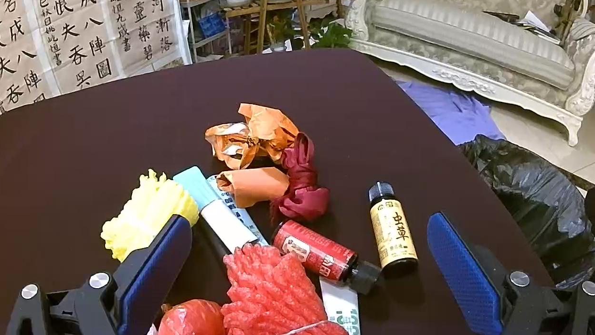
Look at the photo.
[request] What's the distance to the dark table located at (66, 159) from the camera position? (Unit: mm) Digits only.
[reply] 255
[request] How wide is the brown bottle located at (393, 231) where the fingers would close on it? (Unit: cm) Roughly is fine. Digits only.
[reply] 2
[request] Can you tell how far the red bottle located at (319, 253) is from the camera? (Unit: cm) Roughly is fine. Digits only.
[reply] 17
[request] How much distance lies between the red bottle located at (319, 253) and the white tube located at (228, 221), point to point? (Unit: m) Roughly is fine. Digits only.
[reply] 0.07
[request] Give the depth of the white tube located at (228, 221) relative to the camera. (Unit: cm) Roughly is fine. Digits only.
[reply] 19
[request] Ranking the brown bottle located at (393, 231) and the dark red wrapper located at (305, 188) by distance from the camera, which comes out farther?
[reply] dark red wrapper
